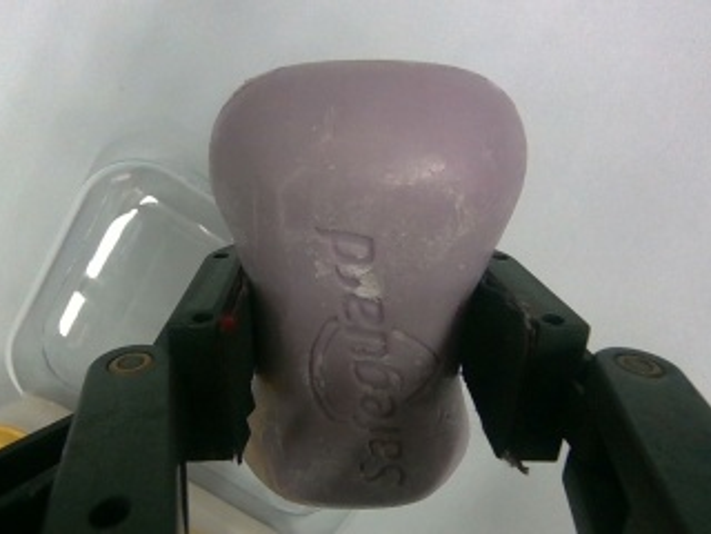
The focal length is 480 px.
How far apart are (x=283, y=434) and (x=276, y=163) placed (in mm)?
51

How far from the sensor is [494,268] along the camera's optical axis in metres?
0.094

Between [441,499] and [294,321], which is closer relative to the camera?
[294,321]

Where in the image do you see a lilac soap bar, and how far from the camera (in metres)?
[369,277], 0.078 metres

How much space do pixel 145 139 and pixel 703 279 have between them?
0.197 meters

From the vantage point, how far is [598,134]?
0.165 m

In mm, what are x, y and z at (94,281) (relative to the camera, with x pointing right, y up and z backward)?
(-95, -5, -168)

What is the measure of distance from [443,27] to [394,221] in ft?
0.357

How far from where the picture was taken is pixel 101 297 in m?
0.169

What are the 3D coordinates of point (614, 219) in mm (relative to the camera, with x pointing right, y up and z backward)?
(87, 16, -170)

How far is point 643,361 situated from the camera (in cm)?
7.4

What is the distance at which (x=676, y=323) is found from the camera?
178mm

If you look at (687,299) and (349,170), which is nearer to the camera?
(349,170)

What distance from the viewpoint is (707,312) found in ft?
0.583

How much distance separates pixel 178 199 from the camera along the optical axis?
0.163 metres

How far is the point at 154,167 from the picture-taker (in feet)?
0.528

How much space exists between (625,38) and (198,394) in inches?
6.54

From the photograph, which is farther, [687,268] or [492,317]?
[687,268]
